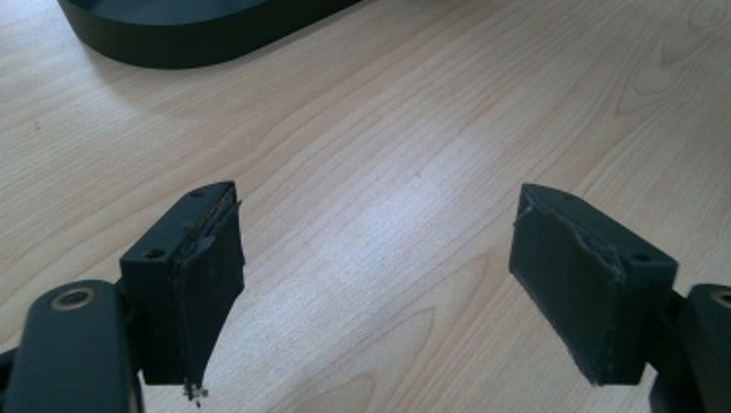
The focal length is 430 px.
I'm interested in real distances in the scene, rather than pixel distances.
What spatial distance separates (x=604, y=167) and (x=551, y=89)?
0.063 m

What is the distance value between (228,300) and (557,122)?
0.228 metres

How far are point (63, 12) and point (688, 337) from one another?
13.60 inches

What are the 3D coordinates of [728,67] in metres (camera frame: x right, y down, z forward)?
(0.250, -0.096, 0.303)

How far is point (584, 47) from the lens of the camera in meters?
0.299

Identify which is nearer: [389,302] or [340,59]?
[389,302]

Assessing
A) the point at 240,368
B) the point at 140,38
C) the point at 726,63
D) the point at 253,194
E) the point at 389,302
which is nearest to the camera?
the point at 240,368

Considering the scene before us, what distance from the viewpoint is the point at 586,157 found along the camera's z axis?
24.4cm

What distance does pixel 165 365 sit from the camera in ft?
0.245

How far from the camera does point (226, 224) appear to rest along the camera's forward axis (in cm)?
9.4

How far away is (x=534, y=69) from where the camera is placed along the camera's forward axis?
28.2 cm

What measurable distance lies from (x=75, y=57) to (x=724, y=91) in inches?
16.16

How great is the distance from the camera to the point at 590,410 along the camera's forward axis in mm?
170

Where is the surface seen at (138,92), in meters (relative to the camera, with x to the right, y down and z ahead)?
(-0.129, -0.064, 0.237)

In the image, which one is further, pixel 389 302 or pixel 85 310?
pixel 389 302

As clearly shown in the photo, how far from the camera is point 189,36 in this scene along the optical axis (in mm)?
236

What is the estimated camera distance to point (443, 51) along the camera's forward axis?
28.2 cm

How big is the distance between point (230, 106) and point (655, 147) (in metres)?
0.247

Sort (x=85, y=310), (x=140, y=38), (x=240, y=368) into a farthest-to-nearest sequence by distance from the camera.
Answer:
(x=140, y=38)
(x=240, y=368)
(x=85, y=310)

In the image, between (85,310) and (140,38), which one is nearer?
(85,310)

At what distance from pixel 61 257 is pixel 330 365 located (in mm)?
127

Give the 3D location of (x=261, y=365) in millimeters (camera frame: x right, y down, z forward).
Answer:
(-41, 63, 166)

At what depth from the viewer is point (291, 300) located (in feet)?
0.596
